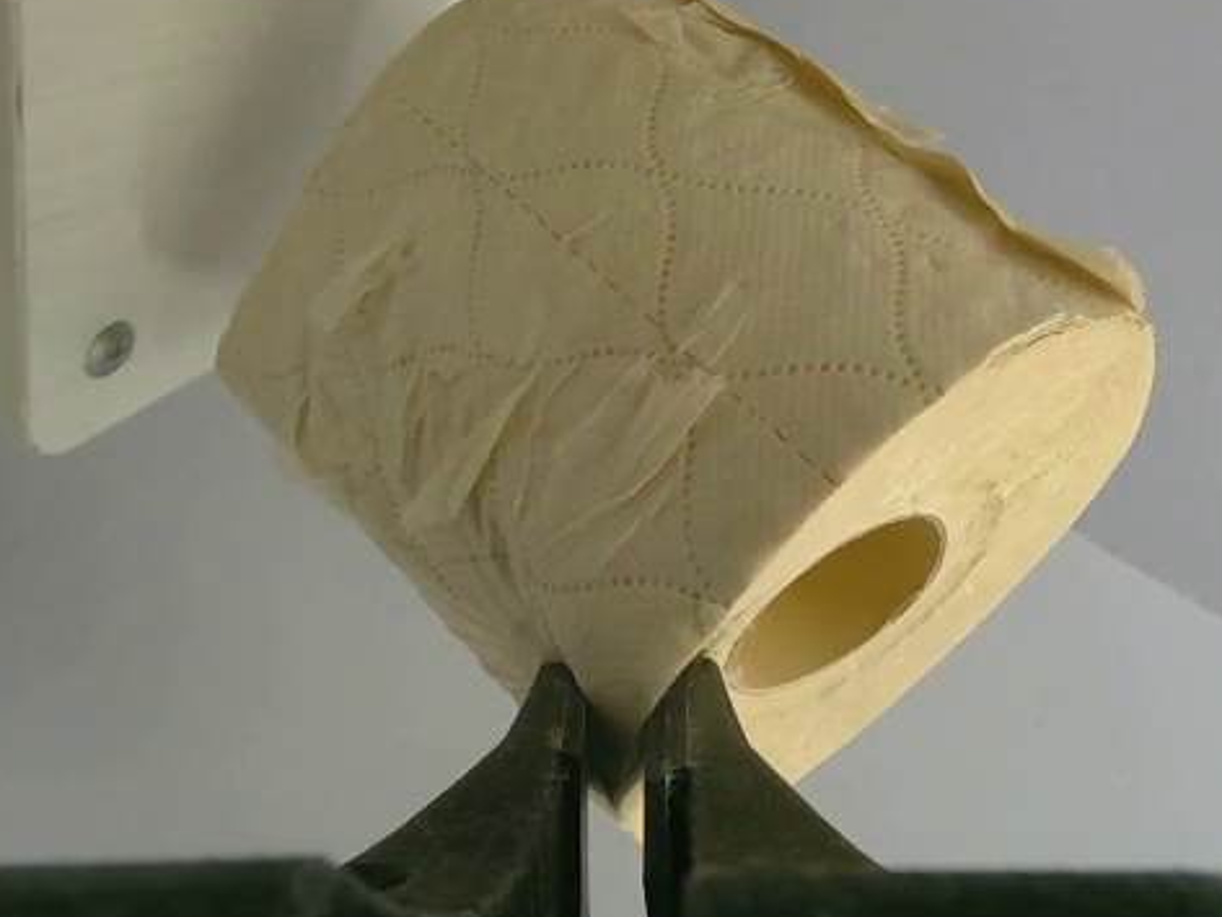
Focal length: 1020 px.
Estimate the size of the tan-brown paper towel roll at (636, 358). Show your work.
Real span ≈ 13.2 cm
Edges: (326, 156), (1001, 596)
Apparent span = sqrt((1001 - 326)^2 + (596 - 156)^2) = 806 px
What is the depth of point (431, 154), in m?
0.14
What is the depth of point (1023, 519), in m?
0.17
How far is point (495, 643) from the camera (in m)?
0.14
